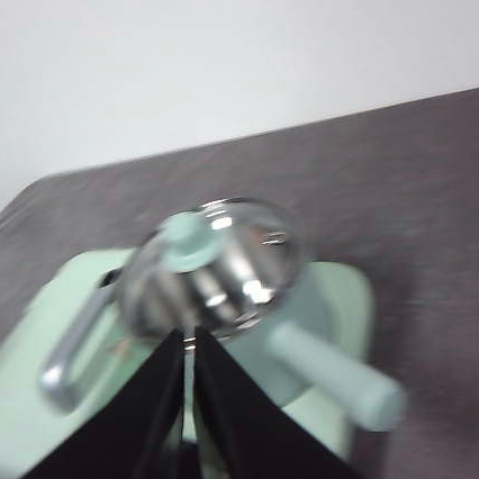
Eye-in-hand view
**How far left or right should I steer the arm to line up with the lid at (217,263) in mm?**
right 23 millimeters

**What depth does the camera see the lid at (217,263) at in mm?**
about 376 millimeters

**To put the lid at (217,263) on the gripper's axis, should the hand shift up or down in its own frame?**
down

